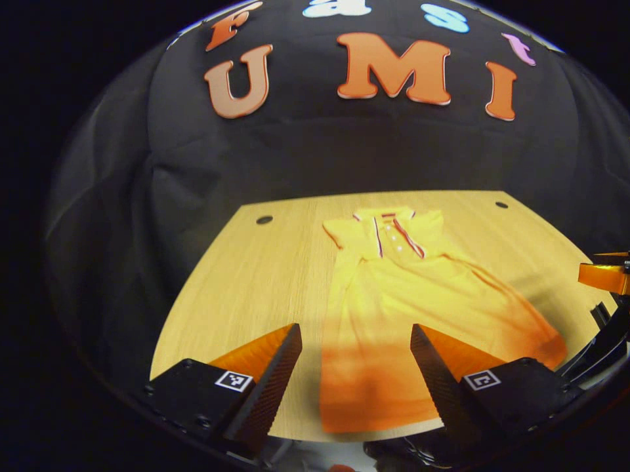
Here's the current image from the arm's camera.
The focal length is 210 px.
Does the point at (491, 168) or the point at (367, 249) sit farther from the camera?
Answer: The point at (491, 168).
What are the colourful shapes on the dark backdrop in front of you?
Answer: Letters
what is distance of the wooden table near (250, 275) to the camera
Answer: Roughly 44.5 cm from the viewpoint.
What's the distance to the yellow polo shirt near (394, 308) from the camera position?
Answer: The depth is 30.8 cm.
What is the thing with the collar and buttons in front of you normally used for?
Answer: Wearing on the upper body
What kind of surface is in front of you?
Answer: It is a light wooden tabletop with a dark cloth backdrop behind it.
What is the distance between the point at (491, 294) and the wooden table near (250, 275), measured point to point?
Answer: Around 49.5 cm, point to point.
